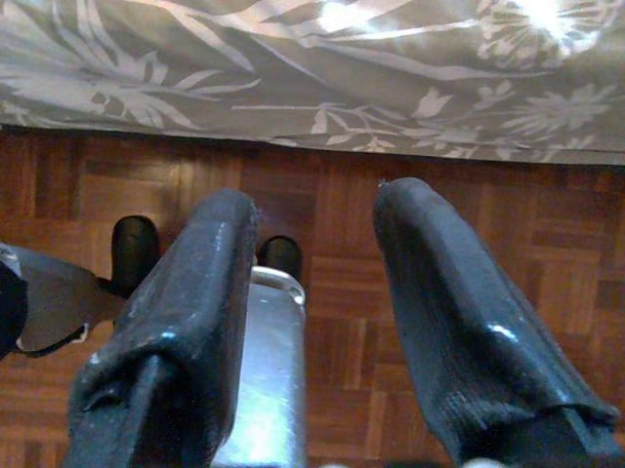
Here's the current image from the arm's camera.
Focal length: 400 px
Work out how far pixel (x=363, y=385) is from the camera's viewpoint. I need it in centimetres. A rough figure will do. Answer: 73 cm.
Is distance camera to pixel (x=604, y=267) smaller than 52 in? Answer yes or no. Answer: Yes.
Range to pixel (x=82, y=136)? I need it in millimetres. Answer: 663 mm.
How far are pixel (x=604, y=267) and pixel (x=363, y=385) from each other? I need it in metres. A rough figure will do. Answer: 0.51 m.
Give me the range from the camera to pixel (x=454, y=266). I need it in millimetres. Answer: 63 mm.
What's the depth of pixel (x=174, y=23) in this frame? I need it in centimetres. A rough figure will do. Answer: 26 cm.
